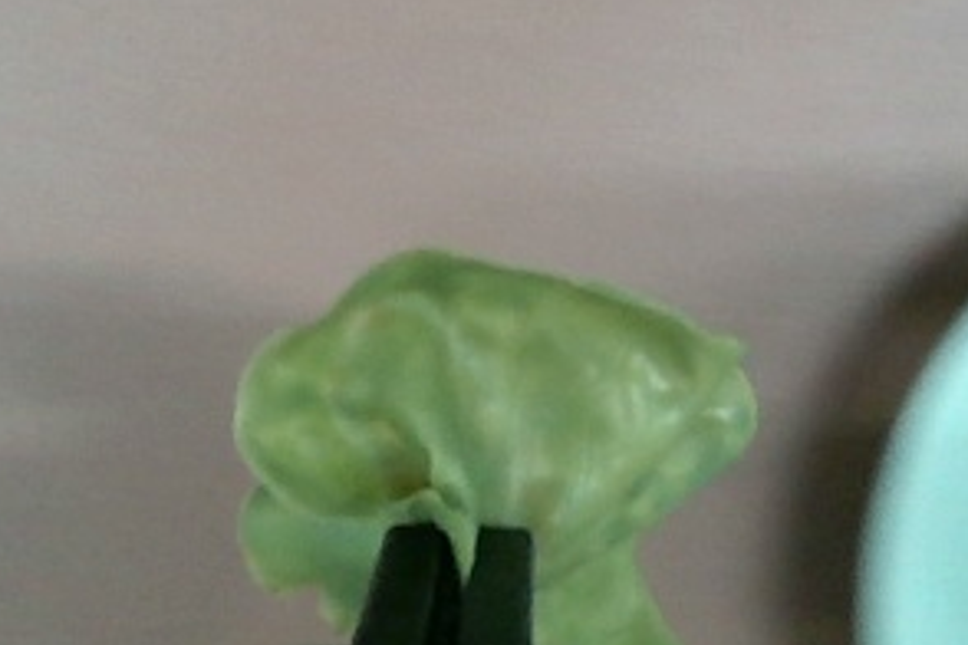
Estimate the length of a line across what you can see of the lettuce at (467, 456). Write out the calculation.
Real size ≈ 5.4 cm
Edge pixels: (238, 381), (660, 519)
Apparent size = √((660 − 238)² + (519 − 381)²) = 444 px
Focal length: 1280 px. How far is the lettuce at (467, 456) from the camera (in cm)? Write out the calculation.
Distance from the camera = focal length × real size / apparent size = 1280 × 5.4 / 444 = 15.6 cm
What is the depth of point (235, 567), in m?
0.27
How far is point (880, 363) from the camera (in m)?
0.30
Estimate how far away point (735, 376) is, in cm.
15.4
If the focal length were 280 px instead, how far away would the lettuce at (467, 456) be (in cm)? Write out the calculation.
Distance from the camera = focal length × real size / apparent size = 280 × 5.4 / 444 = 3.4 cm
